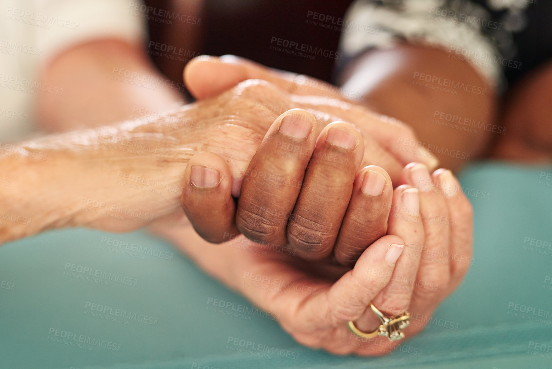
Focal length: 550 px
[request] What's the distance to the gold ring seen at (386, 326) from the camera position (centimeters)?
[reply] around 18.2 centimeters
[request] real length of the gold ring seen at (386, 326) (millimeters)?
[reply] around 20 millimeters
